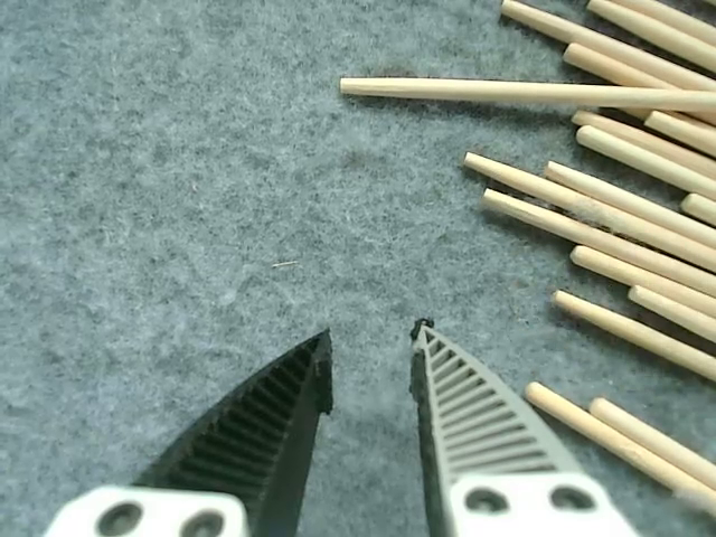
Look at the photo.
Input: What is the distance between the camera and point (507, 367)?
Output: It's 139 millimeters away.
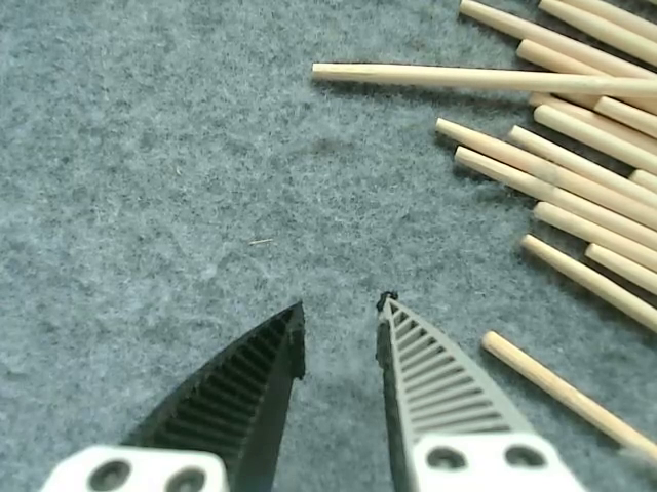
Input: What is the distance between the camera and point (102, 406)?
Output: It's 141 millimeters away.
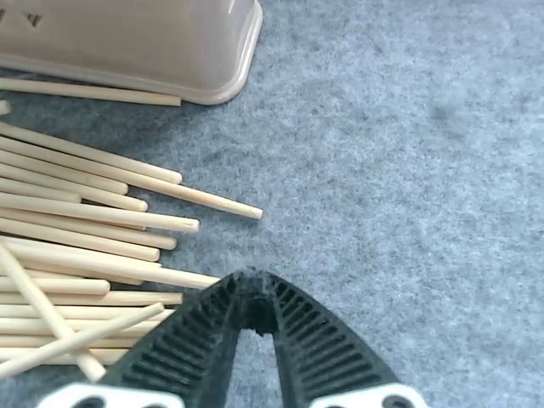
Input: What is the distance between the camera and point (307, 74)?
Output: It's 195 millimeters away.
